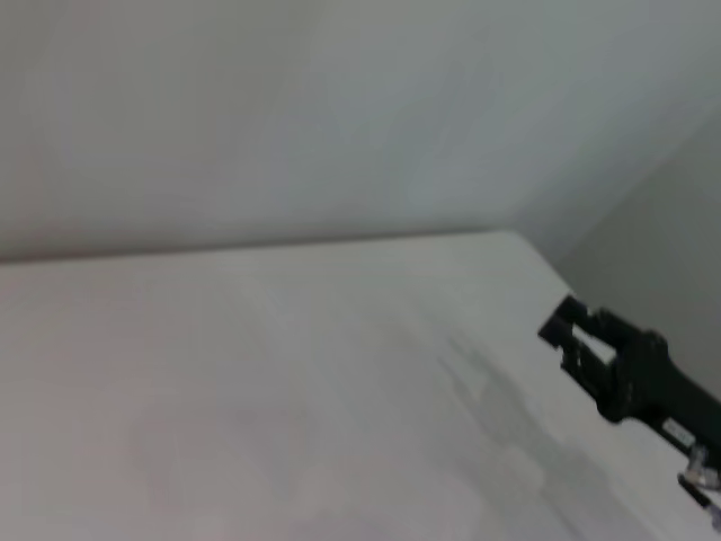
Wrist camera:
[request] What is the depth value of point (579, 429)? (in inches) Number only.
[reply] 23.5
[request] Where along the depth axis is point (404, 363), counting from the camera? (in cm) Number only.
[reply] 52.3
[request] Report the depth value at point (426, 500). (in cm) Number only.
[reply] 43.3
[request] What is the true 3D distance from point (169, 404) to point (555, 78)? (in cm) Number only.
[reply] 43.6
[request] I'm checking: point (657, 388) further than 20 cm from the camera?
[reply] yes
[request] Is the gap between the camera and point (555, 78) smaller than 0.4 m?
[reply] no
